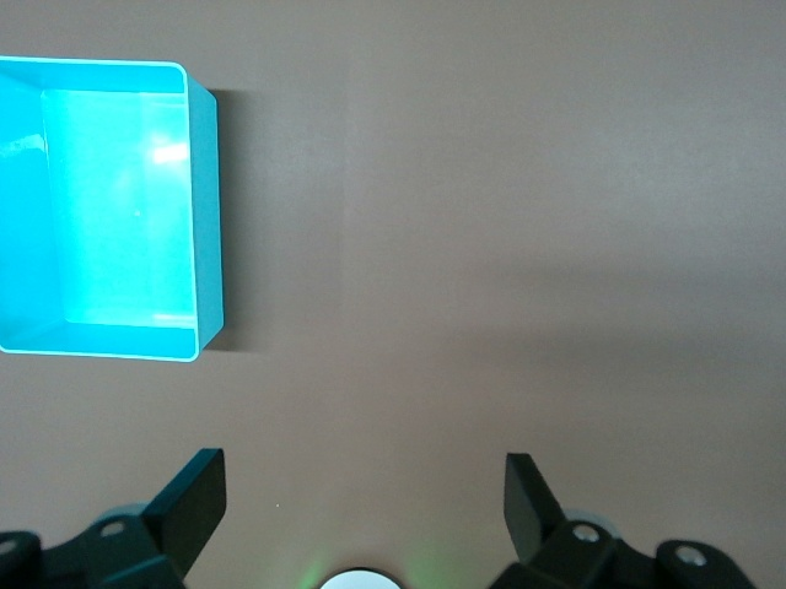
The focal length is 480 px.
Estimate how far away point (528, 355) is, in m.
0.64
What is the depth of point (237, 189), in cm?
60.3
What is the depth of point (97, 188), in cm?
60.8
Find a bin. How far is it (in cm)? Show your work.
Location: (206, 221)
Opposite edges: (112, 60), (112, 356)
Size in pixels = 356 − 60 = 296 px
Physical size ≈ 32.8 cm
Distance = focal length × physical size / size in pixels = 480 × 32.8 / 296 = 53.2 cm
